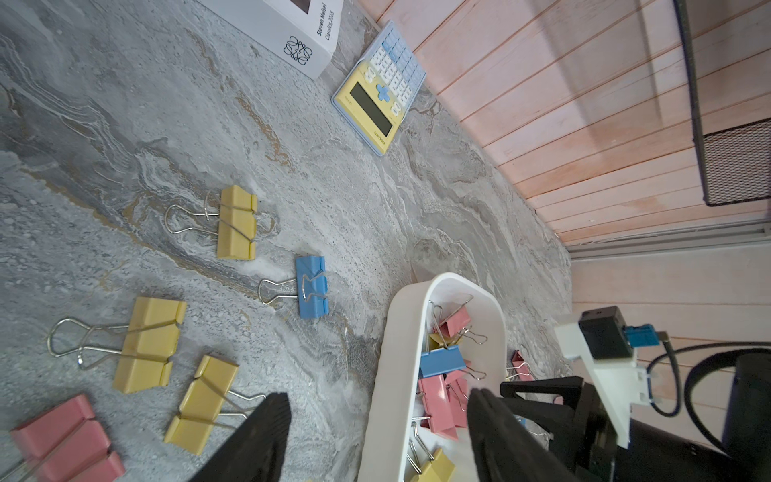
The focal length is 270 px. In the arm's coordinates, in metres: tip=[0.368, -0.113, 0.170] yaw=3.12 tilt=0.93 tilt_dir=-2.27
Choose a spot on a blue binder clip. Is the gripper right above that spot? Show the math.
Blue binder clip: pixel (311, 278)
Spot straight below the gripper: (251, 349)
Gap right in the picture ≈ 0.038 m
Gap up in the picture ≈ 0.053 m
Picture right, in the arm's axes = (cos(yaw), sin(yaw)) = (cos(3.12), sin(3.12)) = (-1.000, 0.022)
Picture up, in the arm's axes = (-sin(yaw), cos(yaw)) = (-0.022, -1.000)
Move = gap right * picture right + gap up * picture up = 0.038 * (-1.000, 0.022) + 0.053 * (-0.022, -1.000) = (-0.039, -0.052) m
Target = tip + move = (0.368, -0.113) + (-0.039, -0.052) = (0.329, -0.165) m
Length of the move = sqrt((-0.039)^2 + (-0.052)^2) = 0.065 m
Lined up (within 0.02 m)? 0.065 >= 0.02, so no
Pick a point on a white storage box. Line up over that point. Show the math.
White storage box: pixel (384, 456)
Spot straight below the gripper: (251, 349)
Gap right in the picture ≈ 0.102 m
Gap up in the picture ≈ -0.085 m
Picture right, in the arm's axes = (cos(yaw), sin(yaw)) = (cos(3.12), sin(3.12)) = (-1.000, 0.022)
Picture up, in the arm's axes = (-sin(yaw), cos(yaw)) = (-0.022, -1.000)
Move = gap right * picture right + gap up * picture up = 0.102 * (-1.000, 0.022) + (-0.085) * (-0.022, -1.000) = (-0.100, 0.087) m
Target = tip + move = (0.368, -0.113) + (-0.100, 0.087) = (0.268, -0.026) m
Length of the move = sqrt((-0.100)^2 + 0.087^2) = 0.133 m
Lined up already (within 0.02 m)? 0.133 >= 0.02, so no
